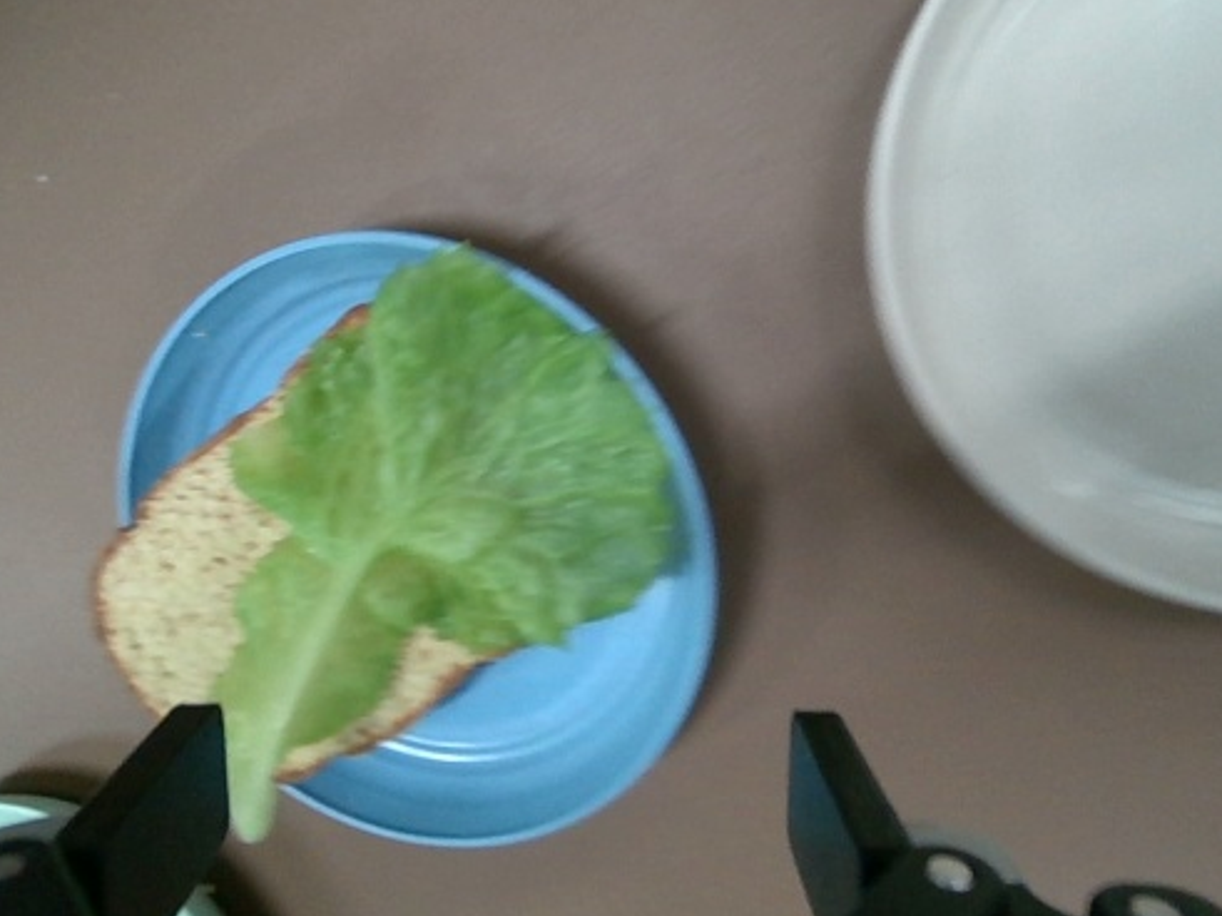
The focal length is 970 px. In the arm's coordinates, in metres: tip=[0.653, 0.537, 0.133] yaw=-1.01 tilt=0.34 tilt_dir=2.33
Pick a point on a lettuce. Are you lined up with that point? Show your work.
Lettuce: pixel (461, 466)
Spot straight below the gripper: (667, 530)
Gap right in the picture ~ -0.052 m
Gap up in the picture ~ 0.019 m
Picture right, in the arm's axes = (cos(yaw), sin(yaw)) = (cos(-1.01), sin(-1.01)) = (0.532, -0.847)
Picture up, in the arm's axes = (-sin(yaw), cos(yaw)) = (0.847, 0.532)
Move = gap right * picture right + gap up * picture up = -0.052 * (0.532, -0.847) + 0.019 * (0.847, 0.532) = (-0.012, 0.054) m
New position = tip + move = (0.653, 0.537) + (-0.012, 0.054) = (0.641, 0.591) m
Length of the move = sqrt((-0.012)**2 + 0.054**2) = 0.055 m
Lined up (within 0.02 m)? 0.055 >= 0.02, so no
